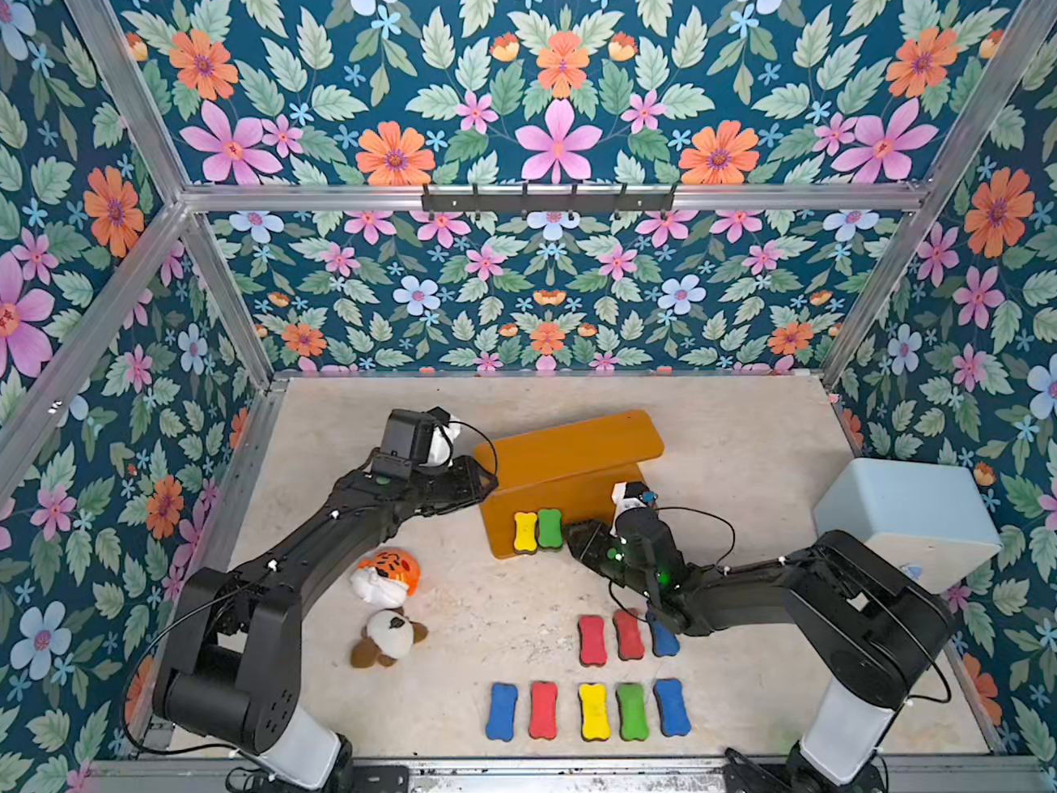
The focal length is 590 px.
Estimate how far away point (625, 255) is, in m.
1.059
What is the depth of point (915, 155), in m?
0.914
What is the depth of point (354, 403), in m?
1.201
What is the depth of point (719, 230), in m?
1.022
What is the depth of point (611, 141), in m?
0.899
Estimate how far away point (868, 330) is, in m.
1.142
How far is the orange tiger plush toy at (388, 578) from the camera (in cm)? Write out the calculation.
True size ≈ 9.0 cm
Edges: (365, 600), (410, 556)
Size in pixels = √((410 - 365)² + (600 - 556)²) = 63 px
Depth = focal length · true size / size in pixels = 590 · 9.0 / 63 = 84.3 cm
